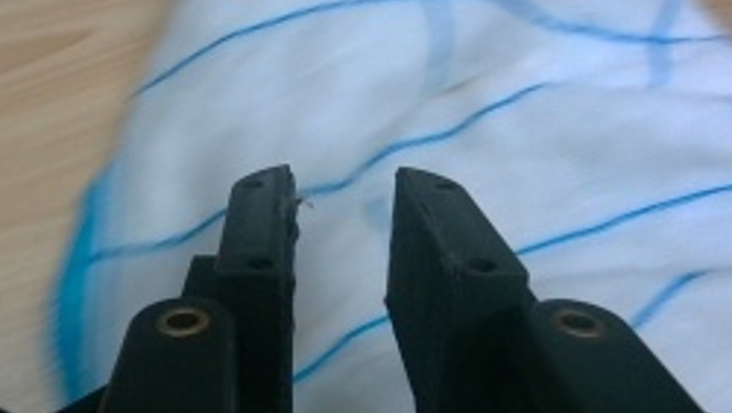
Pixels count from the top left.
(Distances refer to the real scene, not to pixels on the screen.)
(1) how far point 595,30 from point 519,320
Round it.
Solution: 16cm
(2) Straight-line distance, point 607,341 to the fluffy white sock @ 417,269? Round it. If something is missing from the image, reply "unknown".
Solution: unknown
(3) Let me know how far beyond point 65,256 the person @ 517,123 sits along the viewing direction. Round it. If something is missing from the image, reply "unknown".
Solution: unknown
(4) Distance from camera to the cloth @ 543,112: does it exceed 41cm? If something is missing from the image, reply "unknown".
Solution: no
